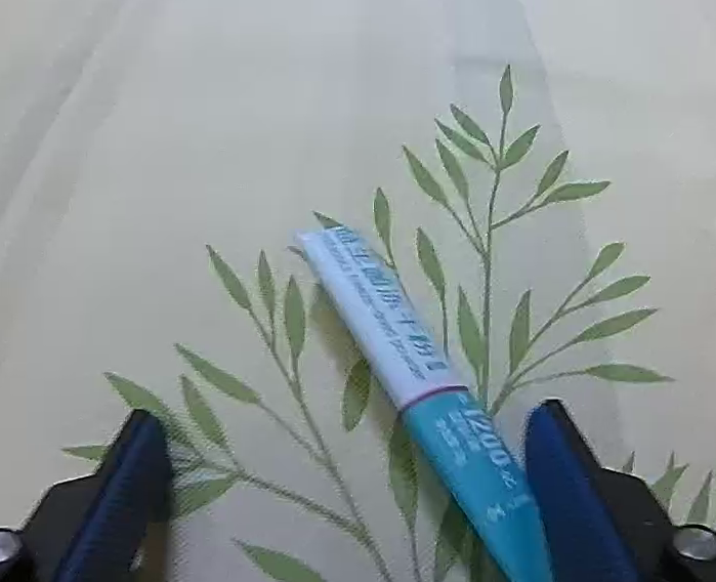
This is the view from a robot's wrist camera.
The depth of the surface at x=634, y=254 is 15 cm.
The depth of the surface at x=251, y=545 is 11 cm.
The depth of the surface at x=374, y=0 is 22 cm.
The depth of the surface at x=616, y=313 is 14 cm.
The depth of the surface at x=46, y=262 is 15 cm.
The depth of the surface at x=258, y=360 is 13 cm.
